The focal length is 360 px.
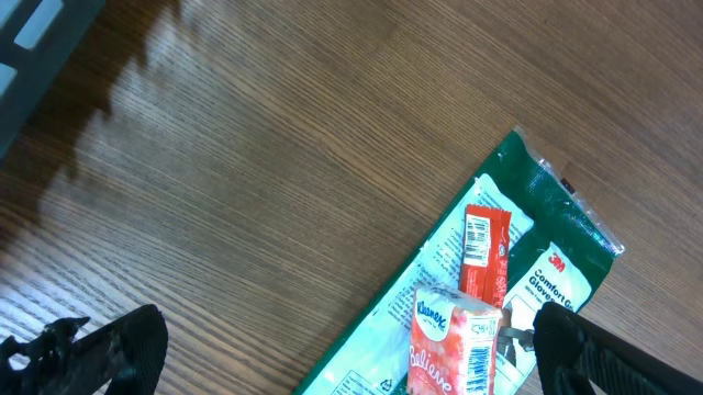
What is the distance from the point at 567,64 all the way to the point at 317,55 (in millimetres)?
189

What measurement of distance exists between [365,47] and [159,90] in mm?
130

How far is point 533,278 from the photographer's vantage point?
25.0cm

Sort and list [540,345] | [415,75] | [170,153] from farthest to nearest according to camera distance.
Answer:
[415,75] > [170,153] > [540,345]

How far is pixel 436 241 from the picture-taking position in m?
0.237

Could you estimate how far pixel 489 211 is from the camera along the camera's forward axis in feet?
0.771

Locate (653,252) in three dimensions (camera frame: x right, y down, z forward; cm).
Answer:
(24.6, 4.5, 28.9)

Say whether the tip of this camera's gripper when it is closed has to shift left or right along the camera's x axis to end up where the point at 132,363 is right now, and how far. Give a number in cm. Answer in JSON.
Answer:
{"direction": "left", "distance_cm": 4.8}

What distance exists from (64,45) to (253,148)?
0.370 feet

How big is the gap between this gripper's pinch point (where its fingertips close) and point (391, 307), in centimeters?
14.2

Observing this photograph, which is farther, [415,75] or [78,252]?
[415,75]

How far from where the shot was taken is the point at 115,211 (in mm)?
206

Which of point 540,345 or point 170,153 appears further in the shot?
point 170,153

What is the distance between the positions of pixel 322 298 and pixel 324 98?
130 millimetres

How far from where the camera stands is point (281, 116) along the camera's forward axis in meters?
0.225

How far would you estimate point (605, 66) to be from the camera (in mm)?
275

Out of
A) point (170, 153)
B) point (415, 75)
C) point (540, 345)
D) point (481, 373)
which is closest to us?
point (540, 345)

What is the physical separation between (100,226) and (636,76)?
0.397m

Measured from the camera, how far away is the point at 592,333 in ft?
0.248

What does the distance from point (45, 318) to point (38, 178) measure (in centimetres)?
8.0

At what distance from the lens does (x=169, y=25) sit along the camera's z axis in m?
0.210

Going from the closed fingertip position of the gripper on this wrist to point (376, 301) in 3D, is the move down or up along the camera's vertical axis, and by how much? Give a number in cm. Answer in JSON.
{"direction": "down", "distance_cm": 3.3}

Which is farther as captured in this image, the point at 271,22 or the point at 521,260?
the point at 521,260

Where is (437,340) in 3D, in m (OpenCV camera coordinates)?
(0.048, 0.080, 0.200)

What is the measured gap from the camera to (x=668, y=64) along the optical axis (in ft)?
0.943

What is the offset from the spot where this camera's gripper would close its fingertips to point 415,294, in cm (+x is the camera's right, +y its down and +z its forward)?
(4.0, 2.7, 12.8)

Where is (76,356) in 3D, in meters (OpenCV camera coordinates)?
(-0.051, 0.029, 0.065)
